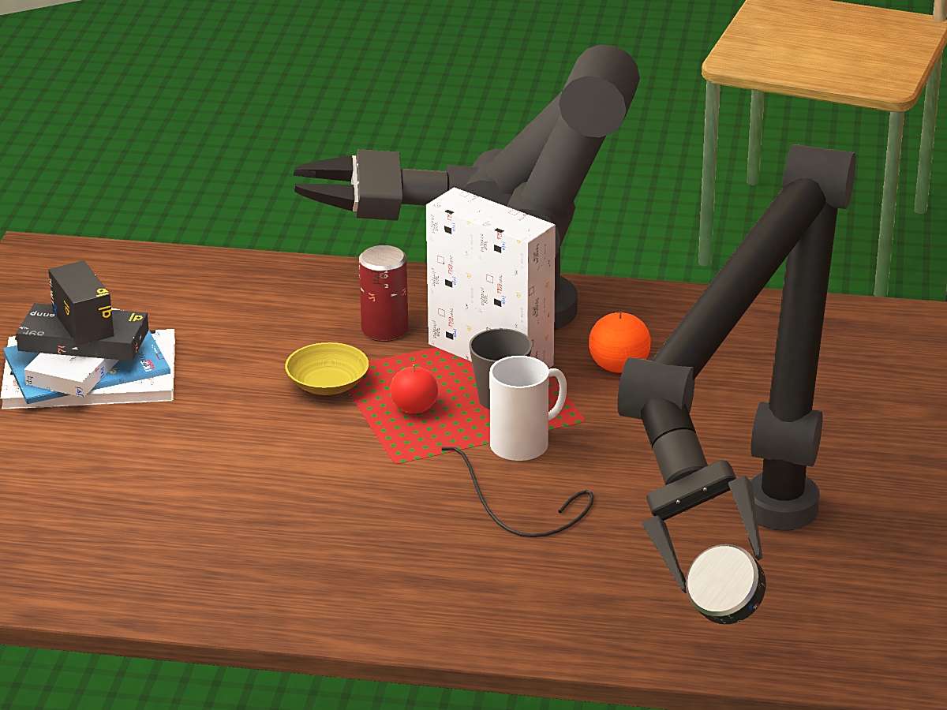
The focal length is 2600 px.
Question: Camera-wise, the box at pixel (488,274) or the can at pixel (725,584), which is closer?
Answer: the can

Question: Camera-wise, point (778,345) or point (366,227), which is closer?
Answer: point (778,345)

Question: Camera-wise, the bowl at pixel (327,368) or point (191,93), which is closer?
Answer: the bowl at pixel (327,368)

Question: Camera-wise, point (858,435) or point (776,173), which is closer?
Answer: point (858,435)

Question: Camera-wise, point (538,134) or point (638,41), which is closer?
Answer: point (538,134)

